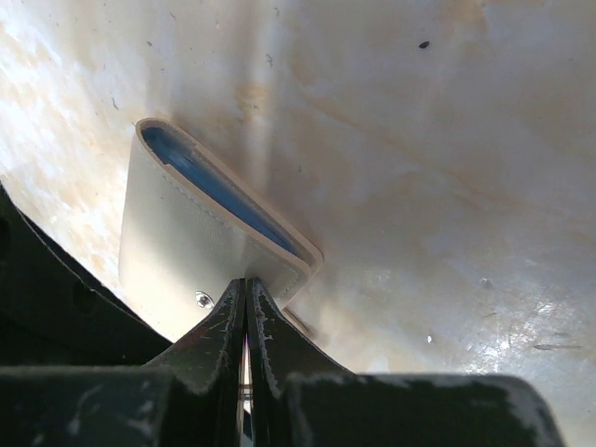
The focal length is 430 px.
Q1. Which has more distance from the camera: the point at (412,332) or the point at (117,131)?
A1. point at (117,131)

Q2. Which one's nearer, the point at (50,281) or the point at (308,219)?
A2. point at (50,281)

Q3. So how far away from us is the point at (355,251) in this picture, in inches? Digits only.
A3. 5.0

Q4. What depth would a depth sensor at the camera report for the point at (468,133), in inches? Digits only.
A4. 3.5

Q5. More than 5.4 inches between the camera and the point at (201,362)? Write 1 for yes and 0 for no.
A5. 0

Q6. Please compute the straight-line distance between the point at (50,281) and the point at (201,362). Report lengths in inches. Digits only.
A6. 1.5

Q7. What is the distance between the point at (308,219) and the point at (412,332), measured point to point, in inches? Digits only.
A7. 1.8

